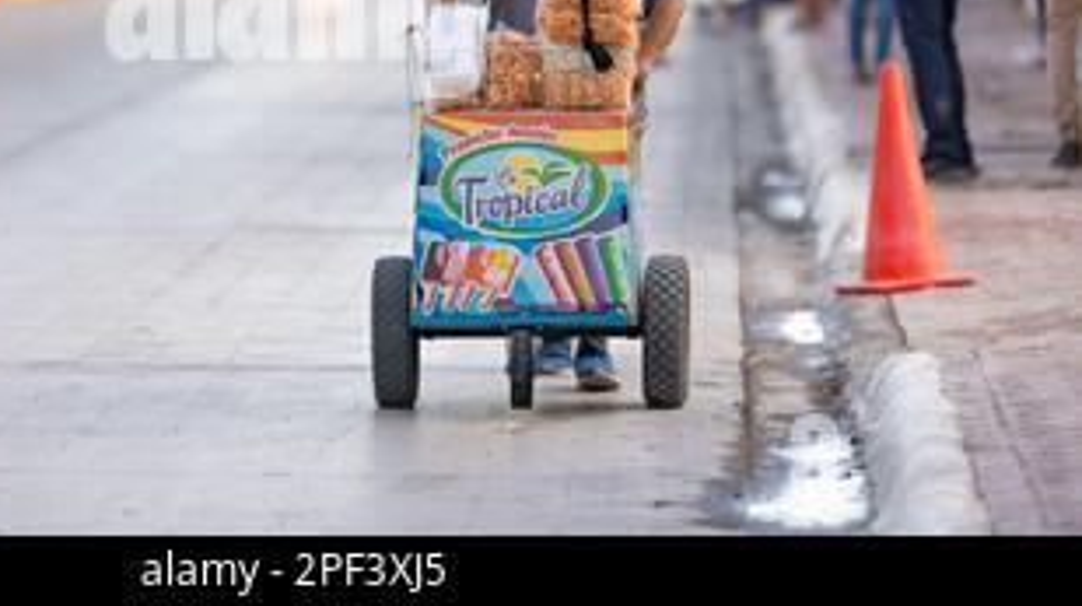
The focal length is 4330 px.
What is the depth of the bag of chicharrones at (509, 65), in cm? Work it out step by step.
Opposite edges: (512, 31), (512, 109)
Physical size ≈ 22.0 cm
Size in the image = 109 - 31 = 78 px
Depth = focal length * physical size / size in the image = 4330 * 22.0 / 78 = 1221.3 cm
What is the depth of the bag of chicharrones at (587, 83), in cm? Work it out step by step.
Opposite edges: (541, 74), (635, 81)
Physical size ≈ 26.5 cm
Size in the image = sqrt((635 - 541)^2 + (81 - 74)^2) = 94 px
Depth = focal length * physical size / size in the image = 4330 * 26.5 / 94 = 1220.7 cm
